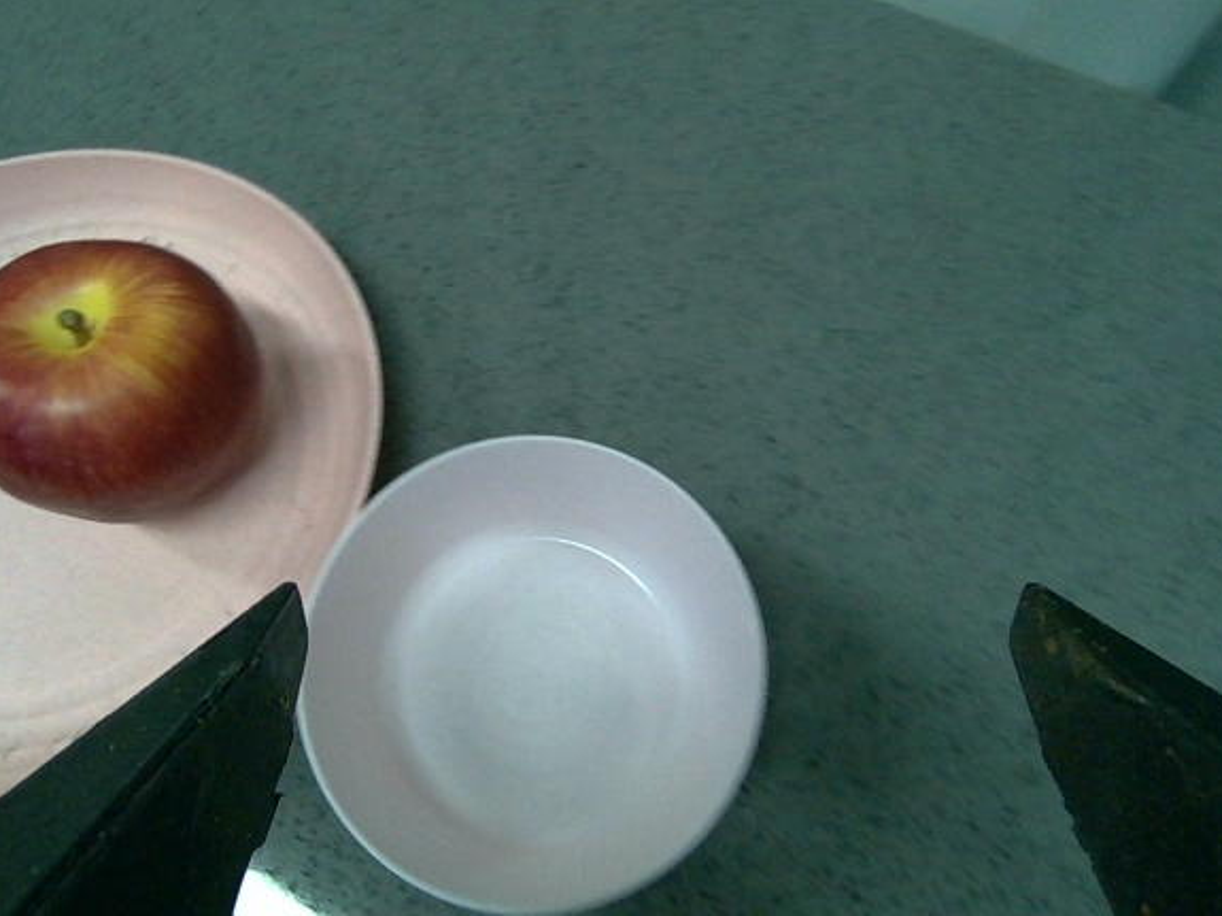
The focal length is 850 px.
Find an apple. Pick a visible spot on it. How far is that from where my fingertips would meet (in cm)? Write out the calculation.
Where the fingertips would meet: pixel (639, 606), depth ≈ 10.0 cm
Apple: pixel (100, 372), depth ≈ 21.0 cm
Ahead = object depth - fingertip depth = 21.0 - 10.0 = 11.0 cm
Right of the fingertips ≈ -12.6 cm
Down from the fingertips ≈ -3.3 cm
Straight-line distance = √(ahead² + right² + down²) = √(11.0² + (-12.6)² + (-3.3)²) = 17.0 cm
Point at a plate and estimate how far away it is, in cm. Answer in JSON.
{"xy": [35, 617], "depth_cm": 25.9}
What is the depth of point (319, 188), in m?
0.338
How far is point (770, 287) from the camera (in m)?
0.320
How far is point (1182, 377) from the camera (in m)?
0.305
